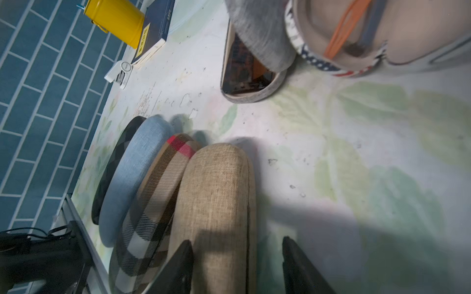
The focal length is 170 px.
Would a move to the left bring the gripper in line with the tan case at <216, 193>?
Yes.
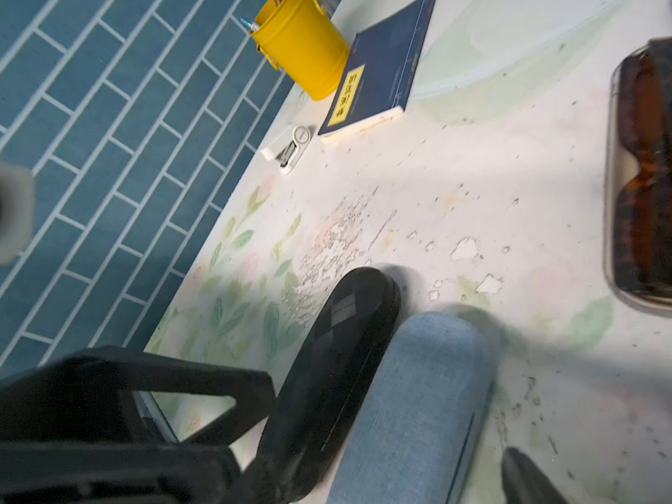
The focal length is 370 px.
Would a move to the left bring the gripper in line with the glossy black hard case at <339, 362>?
Yes.
